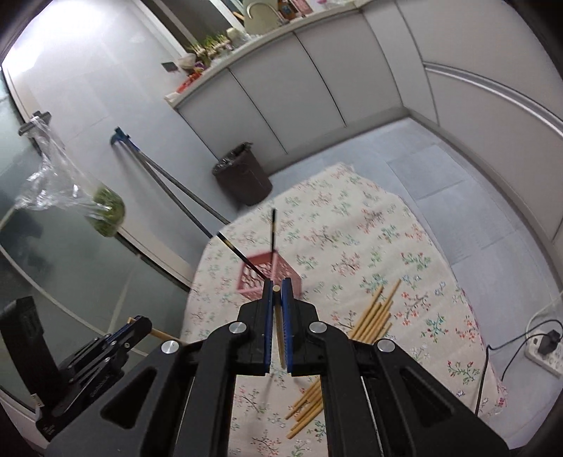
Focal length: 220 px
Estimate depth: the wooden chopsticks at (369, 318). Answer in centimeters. 29.4 cm
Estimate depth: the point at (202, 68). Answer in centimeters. 128.6 cm
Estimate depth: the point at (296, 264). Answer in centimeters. 45.7 cm
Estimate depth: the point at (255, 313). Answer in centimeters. 8.9 cm
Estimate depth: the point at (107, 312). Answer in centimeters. 37.1 cm
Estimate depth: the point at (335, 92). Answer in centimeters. 99.6 cm
